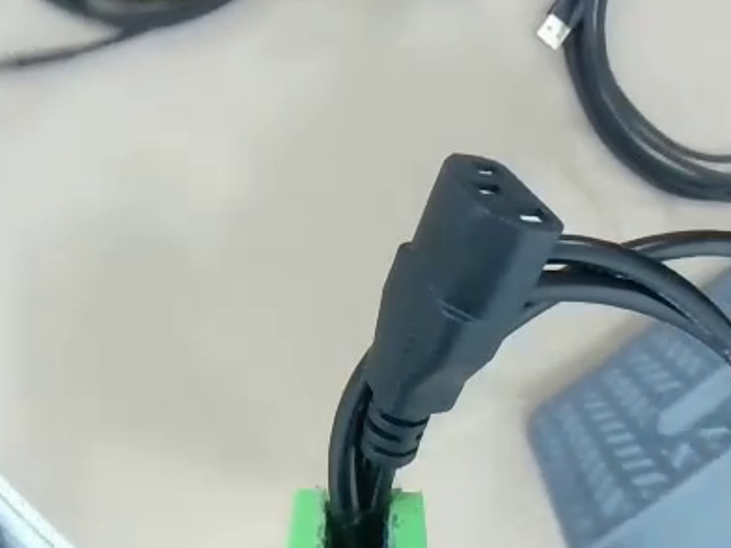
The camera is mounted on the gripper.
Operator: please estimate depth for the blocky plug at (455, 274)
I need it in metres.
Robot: 0.100
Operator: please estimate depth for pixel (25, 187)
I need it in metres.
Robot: 0.314
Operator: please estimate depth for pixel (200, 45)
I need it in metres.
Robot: 0.299
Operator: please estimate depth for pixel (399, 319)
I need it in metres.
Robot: 0.110
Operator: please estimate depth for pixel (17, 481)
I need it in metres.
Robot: 0.361
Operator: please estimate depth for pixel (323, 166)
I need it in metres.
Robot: 0.318
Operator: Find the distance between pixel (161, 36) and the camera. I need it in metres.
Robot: 0.297
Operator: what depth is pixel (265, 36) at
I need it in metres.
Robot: 0.300
